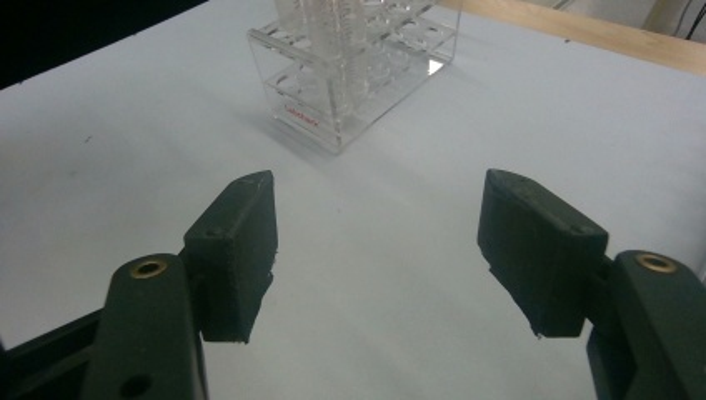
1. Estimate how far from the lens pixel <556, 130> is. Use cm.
27 centimetres
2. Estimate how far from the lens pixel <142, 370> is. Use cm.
5 centimetres
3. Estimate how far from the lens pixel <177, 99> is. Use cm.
33 centimetres
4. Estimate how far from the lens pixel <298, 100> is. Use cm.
26 centimetres
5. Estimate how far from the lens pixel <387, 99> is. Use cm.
30 centimetres
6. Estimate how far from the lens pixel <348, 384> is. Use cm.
17 centimetres
